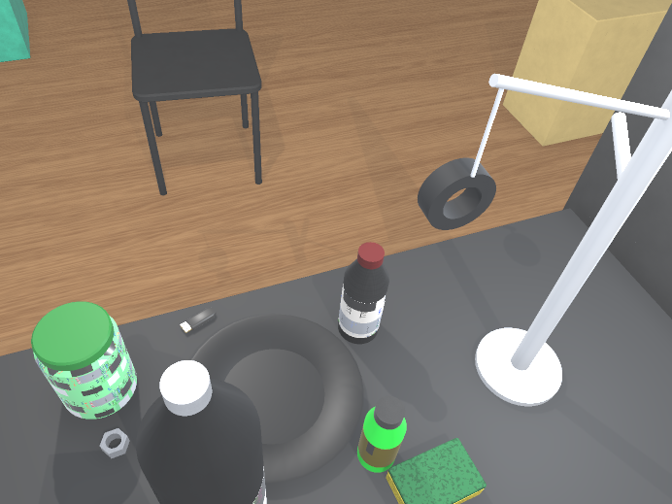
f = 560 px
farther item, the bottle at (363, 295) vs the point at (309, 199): The point at (309, 199)
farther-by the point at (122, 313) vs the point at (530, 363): 1138 mm
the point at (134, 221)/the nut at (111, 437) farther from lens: The point at (134, 221)
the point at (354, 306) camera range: 672 mm
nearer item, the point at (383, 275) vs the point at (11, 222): The point at (383, 275)
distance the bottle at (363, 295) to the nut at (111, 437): 325 mm
